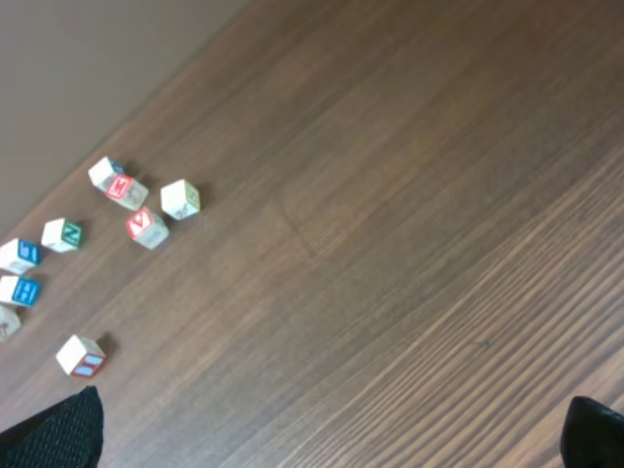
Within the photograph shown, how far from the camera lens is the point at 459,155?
1.487 ft

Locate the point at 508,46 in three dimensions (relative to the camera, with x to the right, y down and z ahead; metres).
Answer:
(0.202, -0.193, 0.485)

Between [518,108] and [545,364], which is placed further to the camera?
[518,108]

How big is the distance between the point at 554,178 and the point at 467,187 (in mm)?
74

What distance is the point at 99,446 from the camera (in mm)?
97

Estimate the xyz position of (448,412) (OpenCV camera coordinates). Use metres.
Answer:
(0.106, 0.139, 0.363)

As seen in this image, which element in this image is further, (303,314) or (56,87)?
(56,87)

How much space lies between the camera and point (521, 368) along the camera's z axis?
13.98 inches

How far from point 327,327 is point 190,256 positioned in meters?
0.188

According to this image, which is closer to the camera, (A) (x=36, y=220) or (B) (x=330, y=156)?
(B) (x=330, y=156)

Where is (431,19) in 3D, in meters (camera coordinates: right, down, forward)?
(0.137, -0.243, 0.541)

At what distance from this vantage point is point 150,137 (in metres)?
0.648

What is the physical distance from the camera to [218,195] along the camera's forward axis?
1.821 ft

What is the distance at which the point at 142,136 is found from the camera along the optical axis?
656 mm

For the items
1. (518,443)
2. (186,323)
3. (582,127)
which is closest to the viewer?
(518,443)

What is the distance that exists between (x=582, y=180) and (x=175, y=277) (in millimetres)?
412

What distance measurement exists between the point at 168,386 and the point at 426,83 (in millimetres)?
408

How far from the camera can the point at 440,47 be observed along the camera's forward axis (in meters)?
0.519

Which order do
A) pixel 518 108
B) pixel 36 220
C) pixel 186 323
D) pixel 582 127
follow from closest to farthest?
pixel 582 127
pixel 518 108
pixel 186 323
pixel 36 220

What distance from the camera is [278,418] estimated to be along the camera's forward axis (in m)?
0.415

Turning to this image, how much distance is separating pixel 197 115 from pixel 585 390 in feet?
1.727

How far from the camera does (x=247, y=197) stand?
536 mm

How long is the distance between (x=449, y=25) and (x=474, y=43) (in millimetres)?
42
